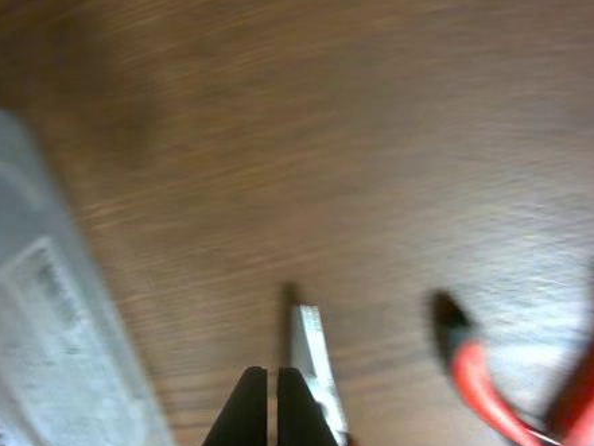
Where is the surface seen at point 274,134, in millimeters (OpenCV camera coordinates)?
(-8, -30, 146)

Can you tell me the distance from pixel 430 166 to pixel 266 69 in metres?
0.06

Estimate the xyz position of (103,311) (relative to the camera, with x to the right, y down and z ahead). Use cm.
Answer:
(-7.8, 3.6, 17.1)

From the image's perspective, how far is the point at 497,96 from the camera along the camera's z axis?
0.468 ft

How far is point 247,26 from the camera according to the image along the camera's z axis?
0.14 meters

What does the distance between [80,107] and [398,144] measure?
0.351 feet

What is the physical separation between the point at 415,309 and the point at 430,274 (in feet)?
0.05

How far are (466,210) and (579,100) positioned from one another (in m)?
0.05

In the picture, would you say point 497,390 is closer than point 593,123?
No

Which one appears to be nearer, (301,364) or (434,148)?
(434,148)

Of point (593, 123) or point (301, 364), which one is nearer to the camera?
point (593, 123)

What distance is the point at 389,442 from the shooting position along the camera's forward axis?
0.19 metres

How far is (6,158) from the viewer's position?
156 millimetres

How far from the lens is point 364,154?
14.9cm

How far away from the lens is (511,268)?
6.44 inches

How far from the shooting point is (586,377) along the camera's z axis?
0.579 feet

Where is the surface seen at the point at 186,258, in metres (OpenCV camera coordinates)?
(-0.042, 0.013, 0.162)

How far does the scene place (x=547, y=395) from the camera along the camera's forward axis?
0.602 feet

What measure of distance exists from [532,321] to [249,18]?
150mm

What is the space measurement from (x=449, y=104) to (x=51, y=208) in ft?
0.48

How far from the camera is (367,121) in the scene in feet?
0.48
